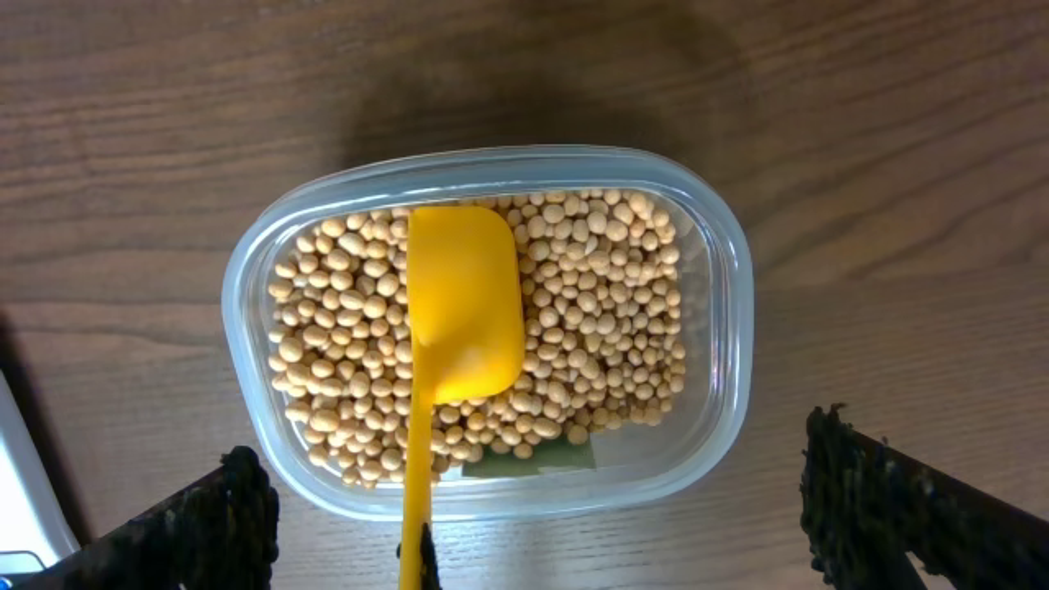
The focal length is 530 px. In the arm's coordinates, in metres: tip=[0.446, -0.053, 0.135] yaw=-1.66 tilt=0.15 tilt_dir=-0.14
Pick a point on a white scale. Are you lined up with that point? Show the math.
White scale: pixel (38, 541)
Spot straight below the gripper: (518, 346)
Error right in the picture ≈ -0.231 m
Error up in the picture ≈ -0.125 m
Picture right, in the arm's axes = (cos(yaw), sin(yaw)) = (cos(-1.66), sin(-1.66)) = (-0.089, -0.996)
Picture up, in the arm's axes = (-sin(yaw), cos(yaw)) = (0.996, -0.089)
Move = error right × picture right + error up × picture up = -0.231 × (-0.089, -0.996) + (-0.125) × (0.996, -0.089) = (-0.104, 0.241) m
Goal = tip + move = (0.446, -0.053) + (-0.104, 0.241) = (0.342, 0.188) m
Length of the move = √((-0.104)² + 0.241²) = 0.262 m
Lined up (within 0.02 m)? 0.262 ≥ 0.02, so no
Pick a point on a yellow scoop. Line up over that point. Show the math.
Yellow scoop: pixel (464, 287)
Spot straight below the gripper: (518, 346)
Error right in the picture ≈ -0.016 m
Error up in the picture ≈ 0.019 m
Picture right, in the arm's axes = (cos(yaw), sin(yaw)) = (cos(-1.66), sin(-1.66)) = (-0.089, -0.996)
Picture up, in the arm's axes = (-sin(yaw), cos(yaw)) = (0.996, -0.089)
Move = error right × picture right + error up × picture up = -0.016 × (-0.089, -0.996) + 0.019 × (0.996, -0.089) = (0.020, 0.014) m
Goal = tip + move = (0.446, -0.053) + (0.020, 0.014) = (0.466, -0.039) m
Length of the move = √(0.020² + 0.014²) = 0.024 m
Lined up to begin with (within 0.02 m)? 0.024 ≥ 0.02, so no
